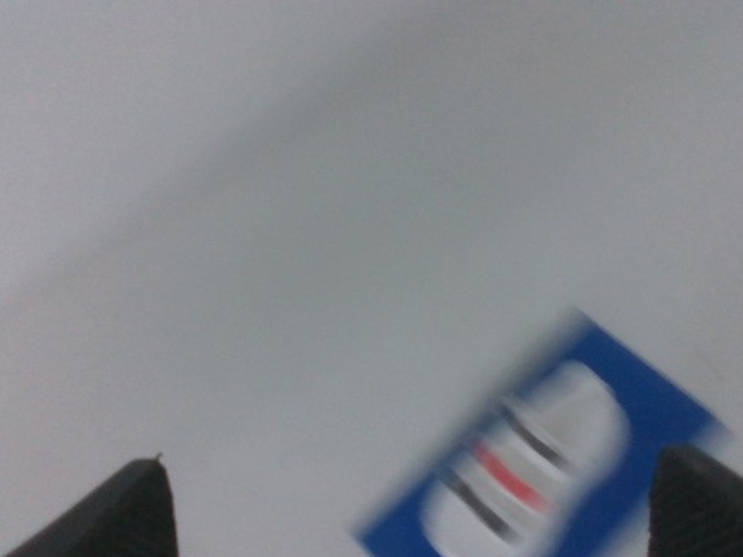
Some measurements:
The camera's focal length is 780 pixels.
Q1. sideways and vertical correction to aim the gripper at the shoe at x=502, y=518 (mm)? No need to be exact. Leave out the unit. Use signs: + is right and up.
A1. 59, -182

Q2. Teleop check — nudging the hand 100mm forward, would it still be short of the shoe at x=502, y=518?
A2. yep

